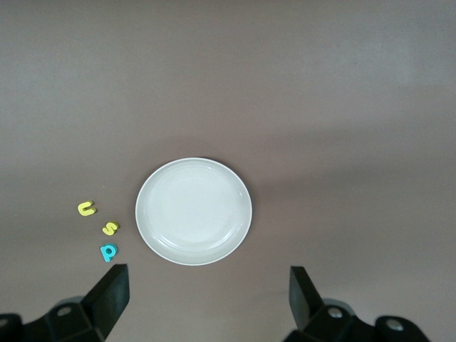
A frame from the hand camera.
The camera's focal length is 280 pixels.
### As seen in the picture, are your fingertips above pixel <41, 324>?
yes

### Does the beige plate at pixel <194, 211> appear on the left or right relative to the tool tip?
left

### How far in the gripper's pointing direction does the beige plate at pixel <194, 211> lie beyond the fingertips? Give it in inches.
about 12.8 in

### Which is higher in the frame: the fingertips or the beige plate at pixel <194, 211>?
the beige plate at pixel <194, 211>

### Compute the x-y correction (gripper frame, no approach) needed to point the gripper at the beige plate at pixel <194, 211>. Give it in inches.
1.9 in to the left; 1.9 in down

